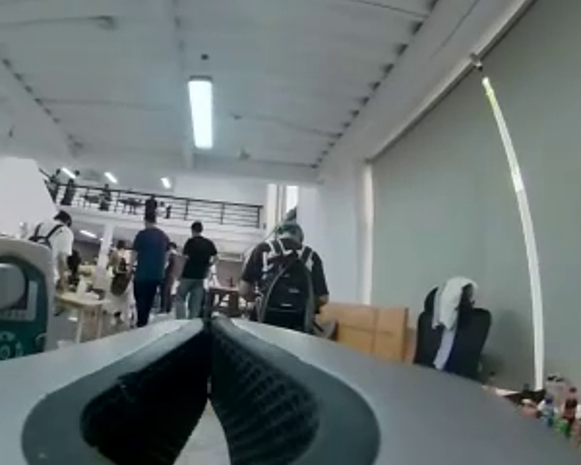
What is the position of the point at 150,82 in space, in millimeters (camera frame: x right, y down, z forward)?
(-1408, -1542, 2502)

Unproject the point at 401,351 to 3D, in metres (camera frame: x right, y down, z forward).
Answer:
(0.948, 1.001, 2.494)

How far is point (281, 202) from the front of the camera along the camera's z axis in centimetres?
531.3

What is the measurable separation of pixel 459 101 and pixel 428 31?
601 millimetres

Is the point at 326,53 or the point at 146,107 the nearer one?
the point at 326,53

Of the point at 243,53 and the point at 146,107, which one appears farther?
the point at 146,107

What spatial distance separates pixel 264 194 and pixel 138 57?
354.9 centimetres

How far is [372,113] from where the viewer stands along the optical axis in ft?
9.800

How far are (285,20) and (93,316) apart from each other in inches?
169.59

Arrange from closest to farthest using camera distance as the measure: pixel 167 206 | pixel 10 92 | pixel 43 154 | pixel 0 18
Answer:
pixel 0 18 < pixel 10 92 < pixel 43 154 < pixel 167 206

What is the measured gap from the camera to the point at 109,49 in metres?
1.961

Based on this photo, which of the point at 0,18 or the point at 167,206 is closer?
the point at 0,18

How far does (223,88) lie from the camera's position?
8.888 feet

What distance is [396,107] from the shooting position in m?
2.652

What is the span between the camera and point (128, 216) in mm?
4673

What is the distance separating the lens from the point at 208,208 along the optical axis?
17.208 feet

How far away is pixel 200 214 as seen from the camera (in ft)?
16.986

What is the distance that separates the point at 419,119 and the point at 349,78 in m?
0.770

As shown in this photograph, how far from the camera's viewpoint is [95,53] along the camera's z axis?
197.6 centimetres

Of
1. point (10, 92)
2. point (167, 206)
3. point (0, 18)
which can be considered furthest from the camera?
point (167, 206)

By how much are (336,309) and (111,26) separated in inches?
144.35

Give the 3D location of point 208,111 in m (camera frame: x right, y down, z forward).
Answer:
(-0.738, -1.124, 2.483)

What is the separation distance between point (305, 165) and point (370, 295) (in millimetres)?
2206
